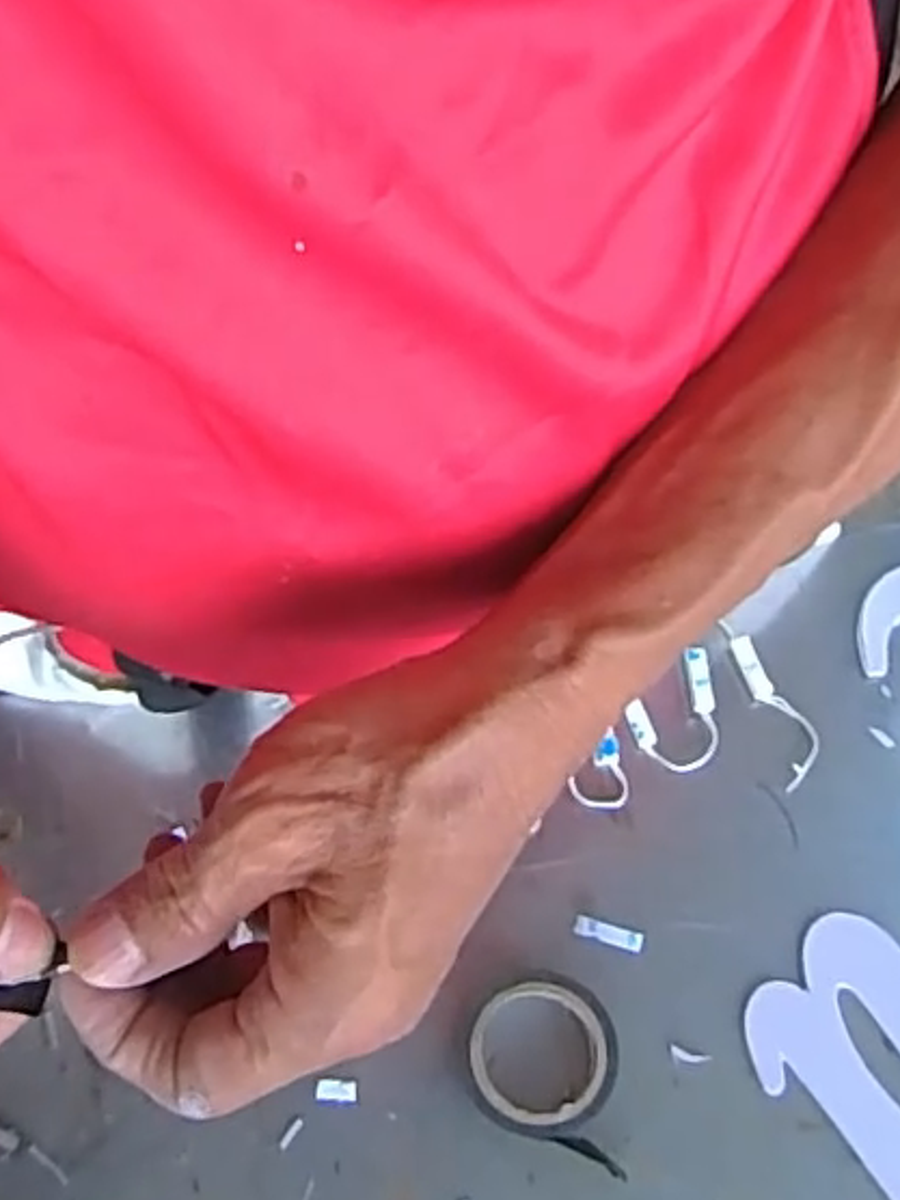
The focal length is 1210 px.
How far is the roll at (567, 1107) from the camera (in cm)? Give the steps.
Endpoints: (494, 993), (623, 1179)
True span ≈ 8.1 cm
Span in the image = √((623 - 494)² + (1179 - 993)²) = 226 px
Depth = focal length · true span / span in the image = 1210 · 8.1 / 226 = 43.4 cm
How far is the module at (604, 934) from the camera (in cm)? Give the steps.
Endpoints: (573, 924), (644, 945)
True span ≈ 2.8 cm
Span in the image = √((644 - 573)² + (945 - 924)²) = 74 px
Depth = focal length · true span / span in the image = 1210 · 2.8 / 74 = 45.8 cm
